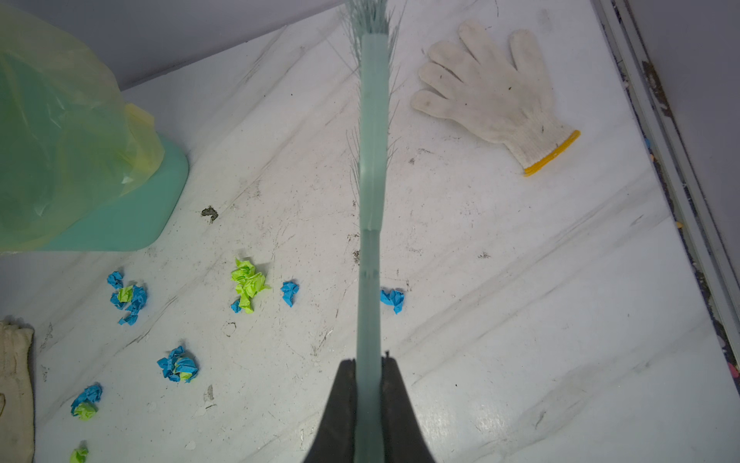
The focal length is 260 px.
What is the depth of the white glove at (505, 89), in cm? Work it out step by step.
True size ≈ 21.5 cm
Edge pixels: (430, 45), (578, 131)
Apparent size = √((578 − 430)² + (131 − 45)²) = 171 px
Distance from the camera = focal length × true size ÷ apparent size = 260 × 21.5 ÷ 171 = 32.7 cm
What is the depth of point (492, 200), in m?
0.322
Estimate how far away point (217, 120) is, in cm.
44.1
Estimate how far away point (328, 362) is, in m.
0.337
